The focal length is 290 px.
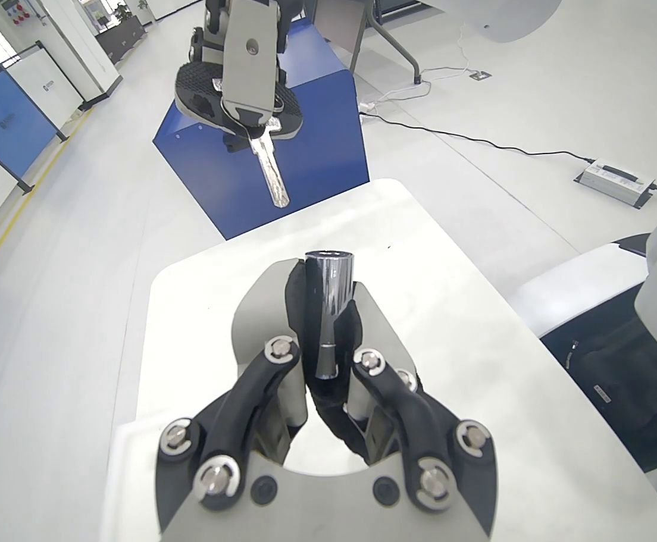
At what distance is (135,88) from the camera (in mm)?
4655

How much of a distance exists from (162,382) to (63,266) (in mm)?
2194

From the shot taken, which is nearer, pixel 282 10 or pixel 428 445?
pixel 428 445

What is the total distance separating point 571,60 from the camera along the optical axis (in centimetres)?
204.8

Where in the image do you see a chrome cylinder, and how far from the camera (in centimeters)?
[330, 273], 11.0 centimeters

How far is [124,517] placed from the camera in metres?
0.313

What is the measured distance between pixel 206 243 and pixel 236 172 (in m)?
1.163

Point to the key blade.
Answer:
(271, 169)

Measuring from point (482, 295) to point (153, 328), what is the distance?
594 mm

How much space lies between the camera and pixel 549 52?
2.199 meters

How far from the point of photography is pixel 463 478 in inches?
2.35

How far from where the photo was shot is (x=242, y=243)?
0.641 meters

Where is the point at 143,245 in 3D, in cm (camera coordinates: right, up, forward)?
(-119.8, 16.7, 183.3)

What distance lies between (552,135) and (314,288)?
6.794 feet

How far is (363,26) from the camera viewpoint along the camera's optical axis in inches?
79.55

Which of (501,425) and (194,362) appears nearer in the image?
(501,425)

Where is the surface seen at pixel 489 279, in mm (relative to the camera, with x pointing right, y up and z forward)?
(640, -35, 1118)

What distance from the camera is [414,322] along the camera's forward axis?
0.421 meters

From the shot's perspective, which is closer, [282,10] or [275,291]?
[275,291]
